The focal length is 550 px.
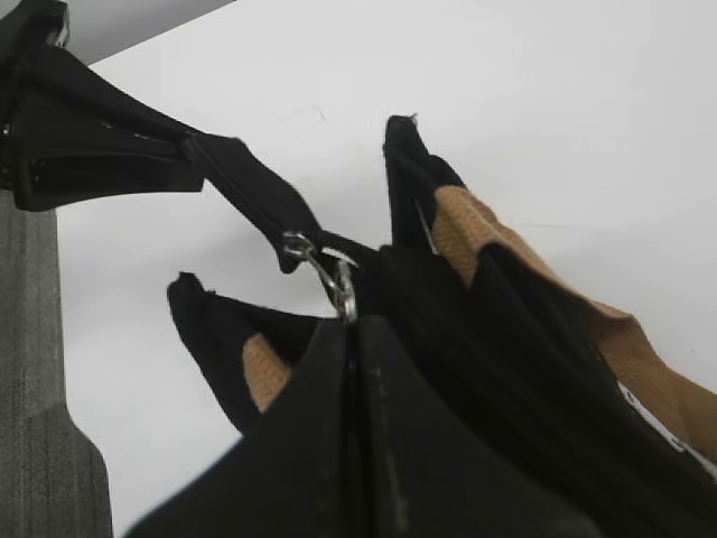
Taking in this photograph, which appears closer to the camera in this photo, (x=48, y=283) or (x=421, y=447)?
(x=421, y=447)

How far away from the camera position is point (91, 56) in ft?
1.954

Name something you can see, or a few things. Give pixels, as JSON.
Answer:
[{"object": "zipper", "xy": [338, 287]}]

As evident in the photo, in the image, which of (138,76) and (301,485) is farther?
(138,76)

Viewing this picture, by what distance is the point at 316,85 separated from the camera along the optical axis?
466 millimetres

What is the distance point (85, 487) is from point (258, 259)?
3.449ft

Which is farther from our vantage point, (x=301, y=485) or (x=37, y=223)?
(x=37, y=223)

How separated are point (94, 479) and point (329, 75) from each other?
3.565 feet

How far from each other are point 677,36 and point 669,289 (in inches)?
7.70

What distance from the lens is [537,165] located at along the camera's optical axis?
0.363 metres

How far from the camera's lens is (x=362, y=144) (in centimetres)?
41.8

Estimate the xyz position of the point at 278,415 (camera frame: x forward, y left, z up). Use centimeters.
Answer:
(8.1, 1.2, -2.4)

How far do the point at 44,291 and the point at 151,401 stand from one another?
133.1 cm

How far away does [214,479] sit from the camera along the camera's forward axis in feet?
0.214

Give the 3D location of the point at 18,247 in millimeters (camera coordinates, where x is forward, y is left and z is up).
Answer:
(1600, 989, 6)

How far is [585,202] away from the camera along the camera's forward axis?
34.0 cm

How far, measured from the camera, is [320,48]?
0.491 m

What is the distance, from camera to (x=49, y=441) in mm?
1243
